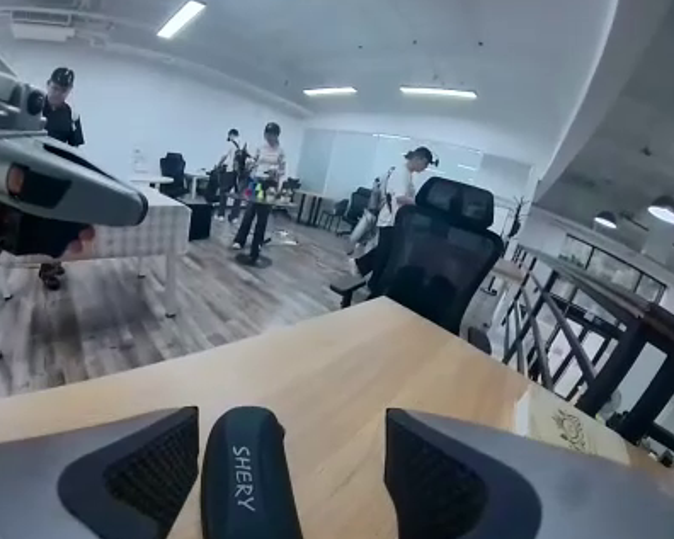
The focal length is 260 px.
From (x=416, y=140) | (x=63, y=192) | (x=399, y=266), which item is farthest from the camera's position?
(x=416, y=140)

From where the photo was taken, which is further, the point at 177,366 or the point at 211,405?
the point at 177,366

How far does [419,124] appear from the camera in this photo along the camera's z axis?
475.9 cm

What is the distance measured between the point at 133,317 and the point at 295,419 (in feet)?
5.546

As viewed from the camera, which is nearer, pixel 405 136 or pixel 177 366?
pixel 177 366

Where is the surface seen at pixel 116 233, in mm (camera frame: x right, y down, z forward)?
(-1097, -199, 1002)

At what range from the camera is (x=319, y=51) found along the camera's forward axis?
4094 mm

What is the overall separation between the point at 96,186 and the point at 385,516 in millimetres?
344

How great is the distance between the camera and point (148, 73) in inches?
125.60

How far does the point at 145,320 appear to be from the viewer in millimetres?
1362

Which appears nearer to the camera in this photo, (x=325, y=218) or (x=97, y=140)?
(x=97, y=140)

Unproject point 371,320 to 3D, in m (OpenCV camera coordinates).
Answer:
(0.076, 0.109, 0.548)

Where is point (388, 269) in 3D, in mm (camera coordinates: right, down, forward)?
(262, -1, 1297)

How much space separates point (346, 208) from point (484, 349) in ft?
16.374

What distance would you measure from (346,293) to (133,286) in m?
1.774

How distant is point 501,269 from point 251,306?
207.9cm

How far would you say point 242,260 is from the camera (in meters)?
2.816

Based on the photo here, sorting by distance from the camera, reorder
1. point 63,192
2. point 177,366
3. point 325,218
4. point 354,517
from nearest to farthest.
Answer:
point 63,192 → point 354,517 → point 177,366 → point 325,218

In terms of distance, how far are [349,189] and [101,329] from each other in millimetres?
5228

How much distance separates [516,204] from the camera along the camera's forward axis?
13.869 feet

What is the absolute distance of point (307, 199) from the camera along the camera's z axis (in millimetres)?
5843

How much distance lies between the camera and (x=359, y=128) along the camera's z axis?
5.295m

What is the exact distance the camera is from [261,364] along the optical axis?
1.075 feet
